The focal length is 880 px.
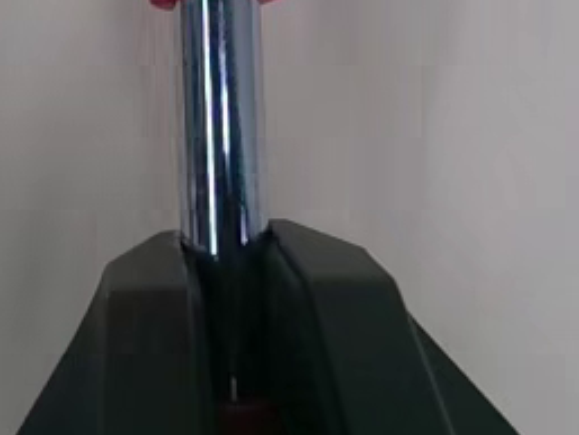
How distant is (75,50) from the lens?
0.141 meters

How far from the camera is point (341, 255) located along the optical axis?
0.085 m

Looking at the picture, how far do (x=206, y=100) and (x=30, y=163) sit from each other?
57 millimetres

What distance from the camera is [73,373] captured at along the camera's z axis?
0.070 metres

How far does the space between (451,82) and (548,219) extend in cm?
2.6

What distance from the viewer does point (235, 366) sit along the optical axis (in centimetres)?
8.8

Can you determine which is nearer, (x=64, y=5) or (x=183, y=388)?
(x=183, y=388)

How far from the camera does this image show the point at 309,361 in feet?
0.228

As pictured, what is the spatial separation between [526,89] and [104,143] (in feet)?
0.223

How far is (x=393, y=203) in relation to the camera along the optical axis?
142 millimetres

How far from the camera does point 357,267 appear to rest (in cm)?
8.1

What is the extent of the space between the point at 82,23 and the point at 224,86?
6.0 cm

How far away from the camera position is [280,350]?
8.0 cm

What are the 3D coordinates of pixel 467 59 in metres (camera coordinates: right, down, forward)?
(0.028, -0.025, 0.147)

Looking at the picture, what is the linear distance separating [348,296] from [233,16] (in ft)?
0.113

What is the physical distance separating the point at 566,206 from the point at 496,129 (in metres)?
0.016

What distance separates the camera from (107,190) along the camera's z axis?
0.138 m

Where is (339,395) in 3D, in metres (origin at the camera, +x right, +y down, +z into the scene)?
(0.003, 0.013, 0.066)

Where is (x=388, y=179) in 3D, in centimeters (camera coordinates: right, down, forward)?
(1.5, -0.6, 14.2)
